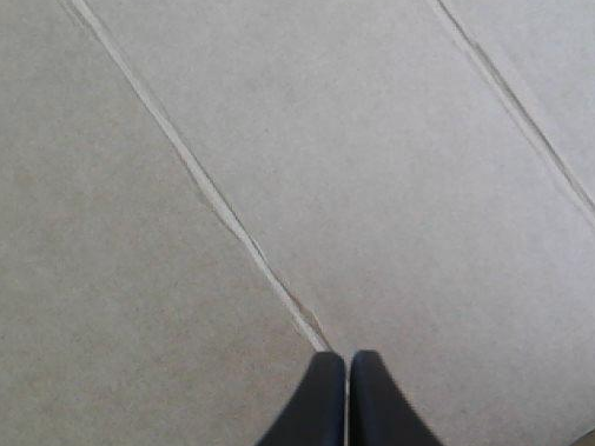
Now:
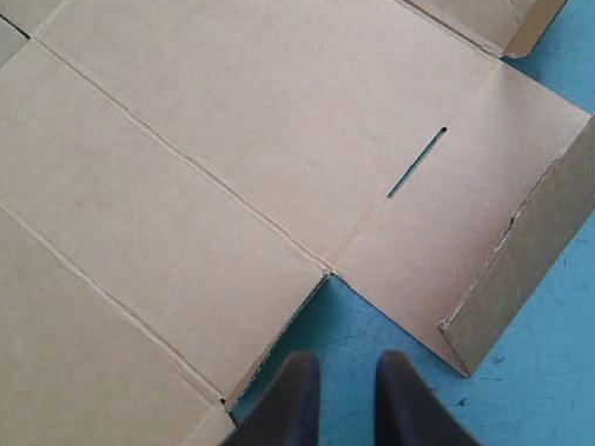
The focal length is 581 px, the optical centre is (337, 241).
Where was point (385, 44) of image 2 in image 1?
out of view
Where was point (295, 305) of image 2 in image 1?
out of view
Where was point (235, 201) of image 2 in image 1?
[547, 166]
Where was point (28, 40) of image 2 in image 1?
out of view
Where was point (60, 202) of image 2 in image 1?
[217, 74]
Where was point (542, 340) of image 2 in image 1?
out of view
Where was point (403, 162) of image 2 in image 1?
out of view
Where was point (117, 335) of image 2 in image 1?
[276, 351]
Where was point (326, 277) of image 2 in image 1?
out of view
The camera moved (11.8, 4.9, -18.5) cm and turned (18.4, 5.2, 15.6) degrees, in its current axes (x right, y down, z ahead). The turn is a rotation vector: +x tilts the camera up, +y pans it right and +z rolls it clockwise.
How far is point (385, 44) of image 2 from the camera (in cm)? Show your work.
In image 1: out of view, so can't triangulate
Depth ≈ 40.7 cm
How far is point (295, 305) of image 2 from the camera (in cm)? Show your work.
In image 1: out of view, so can't triangulate
Depth ≈ 36.4 cm
